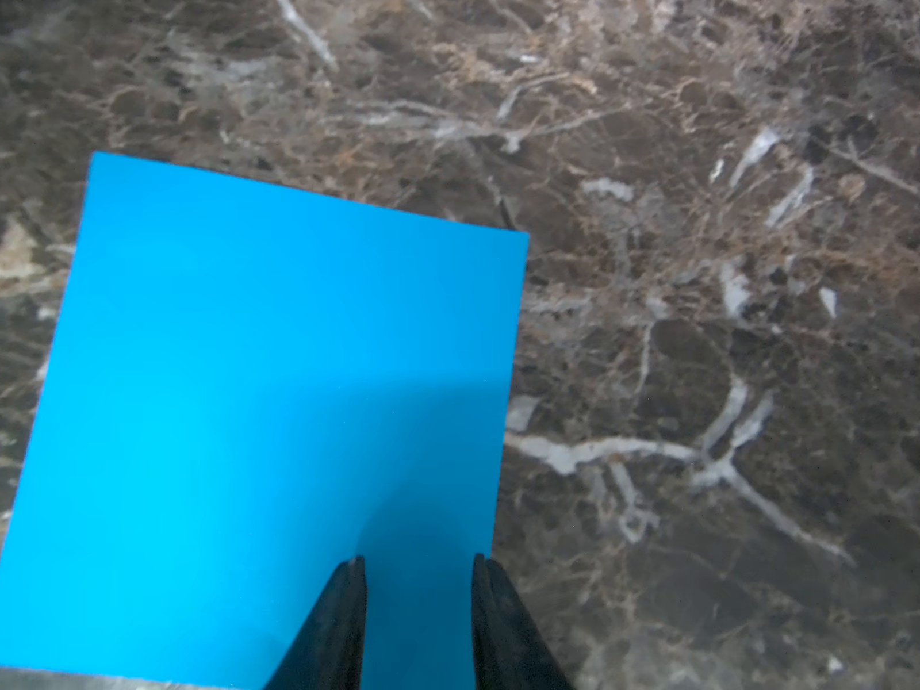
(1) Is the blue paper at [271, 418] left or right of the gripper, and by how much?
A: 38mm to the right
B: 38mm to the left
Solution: B
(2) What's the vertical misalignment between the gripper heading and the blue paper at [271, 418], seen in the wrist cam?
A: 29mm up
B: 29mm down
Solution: A
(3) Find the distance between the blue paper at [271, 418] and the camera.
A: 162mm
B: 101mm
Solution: B
